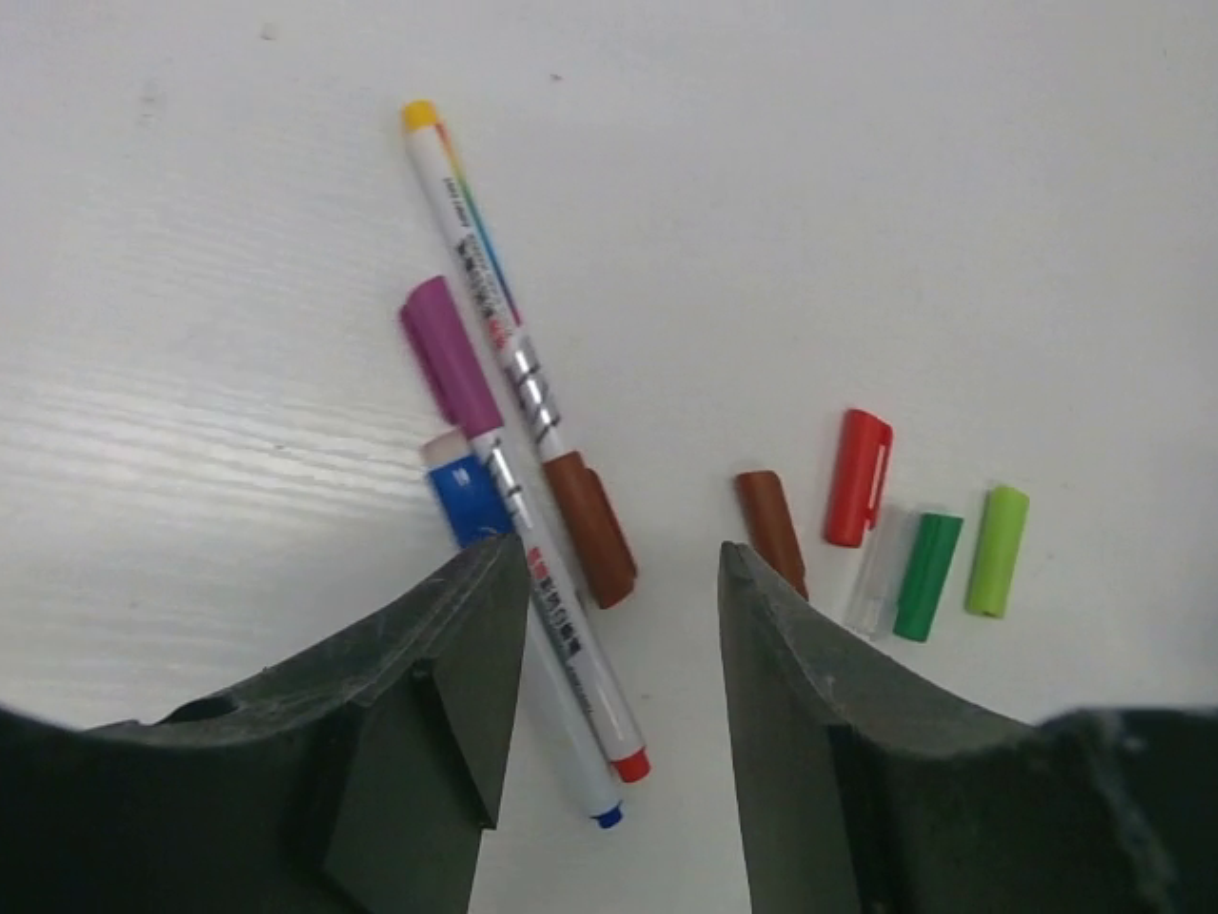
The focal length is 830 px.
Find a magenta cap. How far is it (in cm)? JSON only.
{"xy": [429, 315], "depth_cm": 20.9}
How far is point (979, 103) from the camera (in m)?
0.285
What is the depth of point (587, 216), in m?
0.233
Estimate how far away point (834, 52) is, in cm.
26.6
